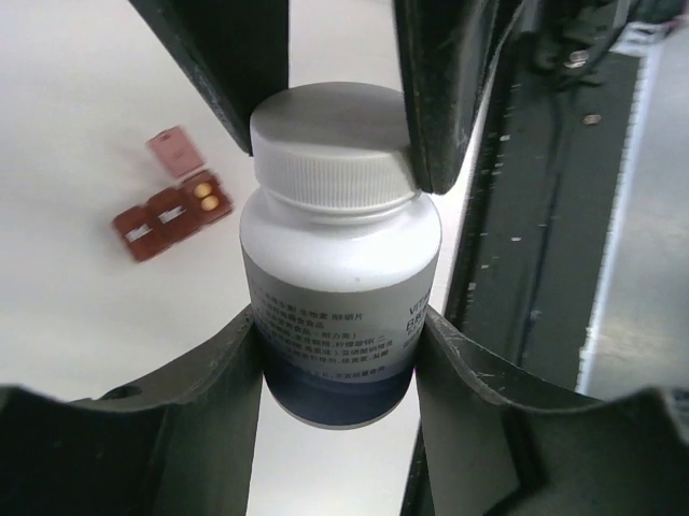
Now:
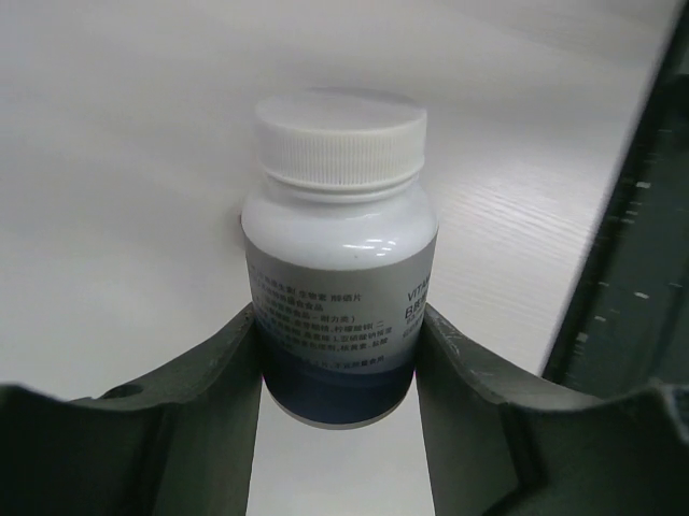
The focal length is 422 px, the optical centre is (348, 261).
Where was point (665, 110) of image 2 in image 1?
[515, 66]
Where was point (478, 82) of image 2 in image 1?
[343, 50]
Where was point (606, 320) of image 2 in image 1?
[489, 267]
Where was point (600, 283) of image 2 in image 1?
[481, 234]
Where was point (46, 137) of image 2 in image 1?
out of view
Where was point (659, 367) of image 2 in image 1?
[537, 300]
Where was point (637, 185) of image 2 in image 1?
[501, 139]
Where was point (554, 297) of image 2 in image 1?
[443, 253]
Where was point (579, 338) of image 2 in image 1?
[470, 287]
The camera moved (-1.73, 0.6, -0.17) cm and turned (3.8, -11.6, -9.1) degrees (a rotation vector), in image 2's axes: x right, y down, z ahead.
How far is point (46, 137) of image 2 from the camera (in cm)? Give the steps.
Match in image 1: out of view, so can't triangulate
Estimated depth ~ 38.8 cm
